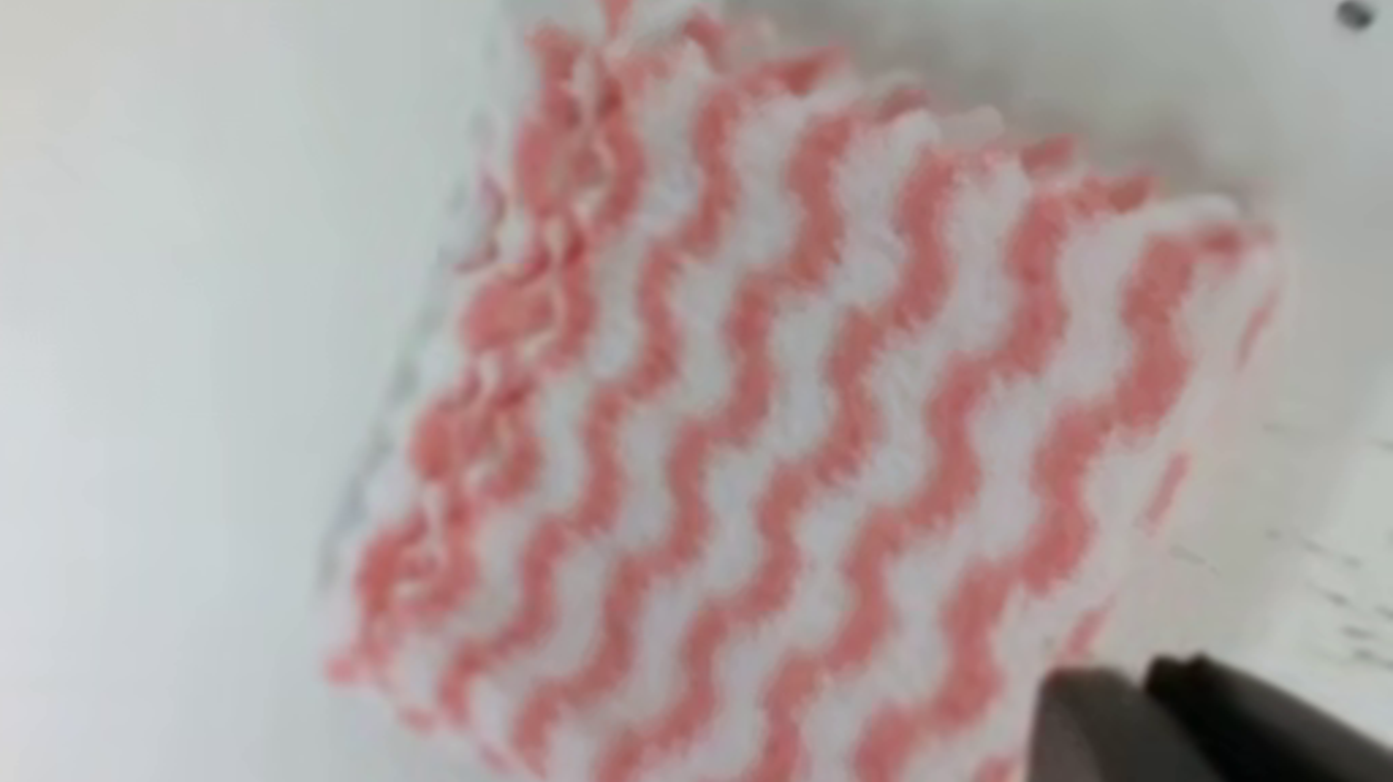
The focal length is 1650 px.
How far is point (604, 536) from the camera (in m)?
0.243
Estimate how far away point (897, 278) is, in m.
0.224
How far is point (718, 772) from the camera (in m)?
0.239
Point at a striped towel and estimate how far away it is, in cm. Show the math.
Location: (791, 427)
Edges: (446, 277), (1101, 618)
Apparent size = sqrt((1101 - 446)^2 + (618 - 277)^2) = 738 px
Real size ≈ 10.6 cm
Depth = focal length * real size / apparent size = 1650 * 10.6 / 738 = 23.7 cm
